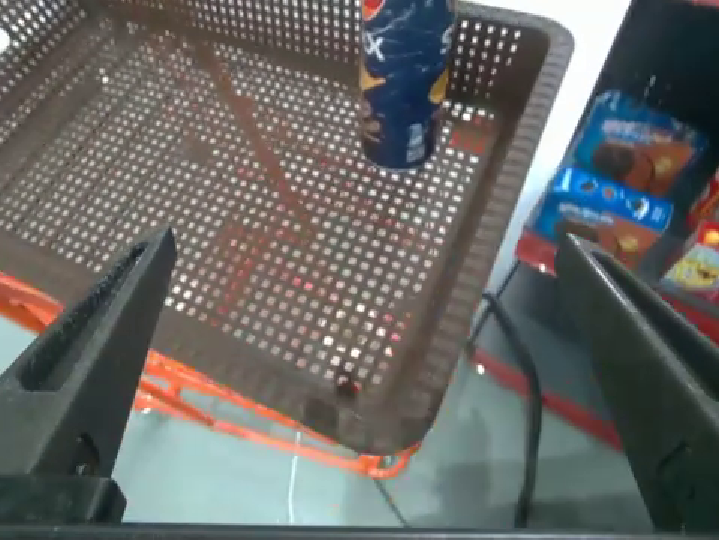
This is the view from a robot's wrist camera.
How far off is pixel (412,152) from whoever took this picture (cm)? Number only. 32.1
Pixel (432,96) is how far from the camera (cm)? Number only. 27.9
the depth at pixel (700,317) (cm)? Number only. 53.5
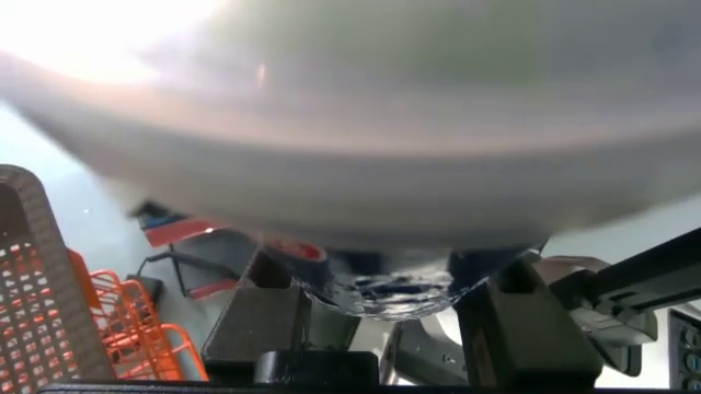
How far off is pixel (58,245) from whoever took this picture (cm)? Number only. 30.3
